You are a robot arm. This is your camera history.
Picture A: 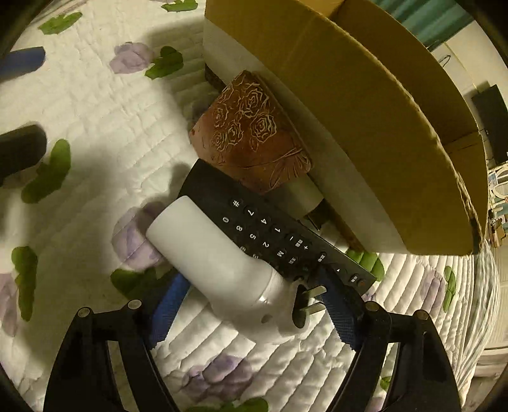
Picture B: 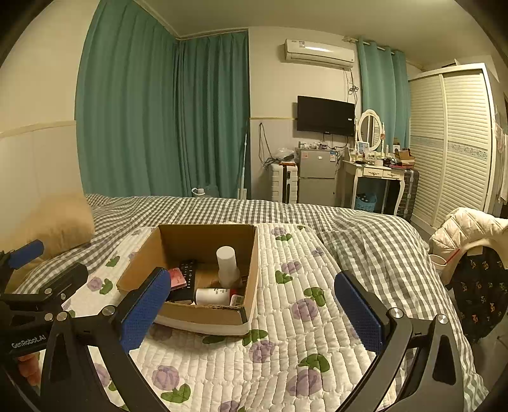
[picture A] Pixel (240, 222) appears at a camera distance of 10.9 centimetres.
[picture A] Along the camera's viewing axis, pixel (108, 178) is 9.9 centimetres out.
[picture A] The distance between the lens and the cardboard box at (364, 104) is 5.8 centimetres.
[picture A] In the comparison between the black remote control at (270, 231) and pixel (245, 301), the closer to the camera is pixel (245, 301).
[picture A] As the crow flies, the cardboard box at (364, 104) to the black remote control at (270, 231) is 8.0 centimetres.
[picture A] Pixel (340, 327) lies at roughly 7.1 centimetres from the camera.
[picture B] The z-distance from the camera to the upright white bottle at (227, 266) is 33.4 centimetres.
